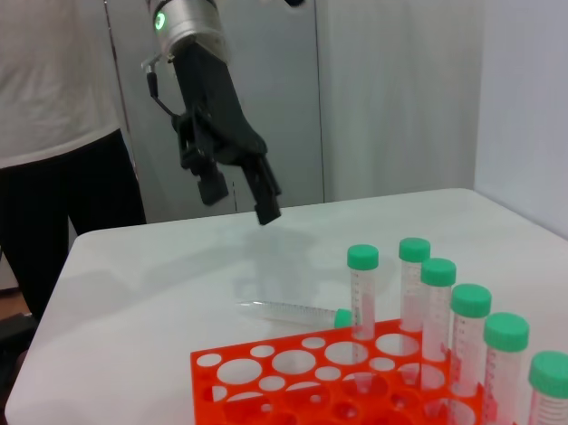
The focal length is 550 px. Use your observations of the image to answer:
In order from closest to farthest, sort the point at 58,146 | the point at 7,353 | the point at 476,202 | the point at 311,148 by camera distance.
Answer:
the point at 476,202 < the point at 58,146 < the point at 7,353 < the point at 311,148

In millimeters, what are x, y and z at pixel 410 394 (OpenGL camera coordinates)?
(83, -119, -359)

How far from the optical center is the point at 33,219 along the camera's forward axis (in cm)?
116.8

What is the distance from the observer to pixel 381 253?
2.260 ft

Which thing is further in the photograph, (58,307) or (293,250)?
(293,250)

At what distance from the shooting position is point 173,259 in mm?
690

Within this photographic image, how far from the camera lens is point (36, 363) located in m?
0.49

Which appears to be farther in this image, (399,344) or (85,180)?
(85,180)

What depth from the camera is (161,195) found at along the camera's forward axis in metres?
2.10

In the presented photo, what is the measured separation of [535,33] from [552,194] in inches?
8.29

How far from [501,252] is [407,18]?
31.17 inches

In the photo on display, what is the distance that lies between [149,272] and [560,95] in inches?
21.64

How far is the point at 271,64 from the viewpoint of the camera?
76.50 inches

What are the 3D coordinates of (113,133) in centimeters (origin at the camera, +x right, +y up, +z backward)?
(-38.0, 17.7, -123.8)

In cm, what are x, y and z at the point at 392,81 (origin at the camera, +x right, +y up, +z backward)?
(27.8, 33.6, -140.7)

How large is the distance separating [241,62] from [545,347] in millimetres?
1636

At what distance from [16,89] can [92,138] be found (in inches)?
7.03

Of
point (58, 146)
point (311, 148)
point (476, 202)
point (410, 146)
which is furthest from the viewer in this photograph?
point (311, 148)

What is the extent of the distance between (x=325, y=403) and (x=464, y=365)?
0.296 feet

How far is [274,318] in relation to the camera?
21.56 inches

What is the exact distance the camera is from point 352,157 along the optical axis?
1.76 m

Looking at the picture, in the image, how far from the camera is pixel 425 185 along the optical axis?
1328 millimetres

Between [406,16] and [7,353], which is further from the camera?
[7,353]
